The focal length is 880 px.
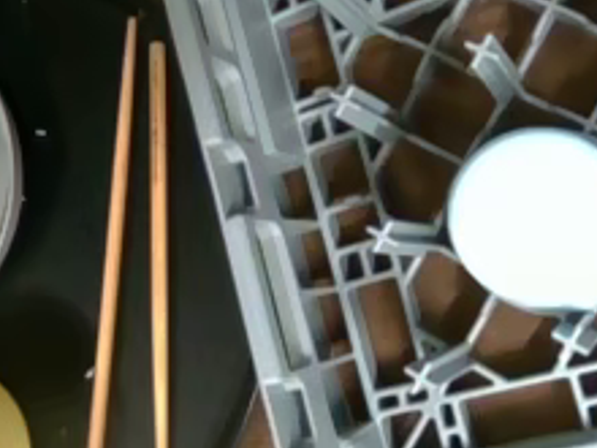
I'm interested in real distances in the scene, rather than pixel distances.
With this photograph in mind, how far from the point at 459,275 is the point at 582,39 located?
0.378 feet

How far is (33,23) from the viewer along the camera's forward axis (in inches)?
19.62

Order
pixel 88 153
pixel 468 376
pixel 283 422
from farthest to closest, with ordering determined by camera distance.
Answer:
pixel 88 153 → pixel 468 376 → pixel 283 422

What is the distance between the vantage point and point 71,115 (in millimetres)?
486

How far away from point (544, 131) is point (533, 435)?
0.157 metres

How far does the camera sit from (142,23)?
1.531 ft

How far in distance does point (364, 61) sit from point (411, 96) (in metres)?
0.031

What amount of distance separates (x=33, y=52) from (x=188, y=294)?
17.0 cm

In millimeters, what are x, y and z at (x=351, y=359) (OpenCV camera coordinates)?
(24, 62, 406)

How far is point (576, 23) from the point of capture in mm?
379

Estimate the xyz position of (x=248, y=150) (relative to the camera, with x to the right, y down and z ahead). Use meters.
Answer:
(-0.021, -0.030, 0.365)

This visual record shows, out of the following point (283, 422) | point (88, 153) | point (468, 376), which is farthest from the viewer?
point (88, 153)

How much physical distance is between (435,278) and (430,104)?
0.260 ft

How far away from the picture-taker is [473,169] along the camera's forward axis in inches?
11.75

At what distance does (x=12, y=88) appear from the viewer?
50.1 cm

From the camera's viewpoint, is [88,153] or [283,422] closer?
[283,422]

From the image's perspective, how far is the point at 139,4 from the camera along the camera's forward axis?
0.464m

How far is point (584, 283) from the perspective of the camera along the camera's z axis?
29.3cm

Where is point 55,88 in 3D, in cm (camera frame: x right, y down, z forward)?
(-13.8, -7.7, 49.1)

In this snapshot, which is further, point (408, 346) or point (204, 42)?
point (408, 346)

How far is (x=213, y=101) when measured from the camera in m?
0.348

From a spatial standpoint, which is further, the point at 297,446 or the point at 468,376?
the point at 468,376

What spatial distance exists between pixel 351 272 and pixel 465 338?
59 mm
